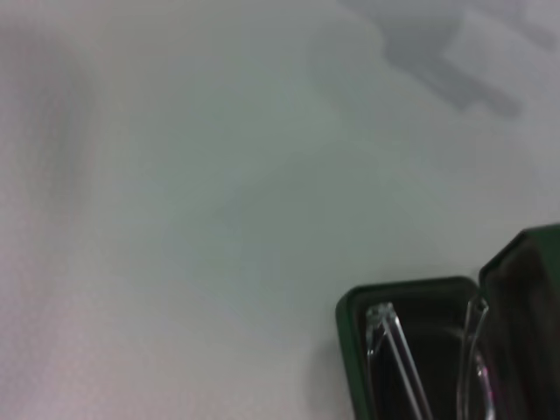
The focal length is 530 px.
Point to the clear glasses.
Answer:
[393, 348]

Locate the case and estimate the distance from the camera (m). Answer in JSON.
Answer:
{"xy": [351, 307], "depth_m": 0.225}

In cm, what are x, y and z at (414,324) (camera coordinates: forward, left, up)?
(22.8, -5.5, -4.8)

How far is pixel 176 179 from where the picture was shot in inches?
9.78

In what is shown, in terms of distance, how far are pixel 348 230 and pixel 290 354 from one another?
0.07 meters

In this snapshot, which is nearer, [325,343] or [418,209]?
[325,343]

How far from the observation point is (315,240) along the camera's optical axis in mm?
253

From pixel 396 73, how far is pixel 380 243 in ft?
0.35

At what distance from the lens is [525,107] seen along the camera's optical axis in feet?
1.04

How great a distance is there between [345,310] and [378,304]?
1.5 centimetres

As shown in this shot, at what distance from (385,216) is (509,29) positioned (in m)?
0.17

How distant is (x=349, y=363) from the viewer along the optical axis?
0.22 m

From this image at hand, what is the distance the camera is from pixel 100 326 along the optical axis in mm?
215

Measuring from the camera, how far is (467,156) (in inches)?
11.54

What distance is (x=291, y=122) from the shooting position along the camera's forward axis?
277mm

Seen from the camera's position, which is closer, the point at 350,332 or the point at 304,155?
the point at 350,332

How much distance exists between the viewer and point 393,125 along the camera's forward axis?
0.29 m

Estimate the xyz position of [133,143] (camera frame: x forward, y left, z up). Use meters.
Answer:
(0.250, 0.072, 0.032)
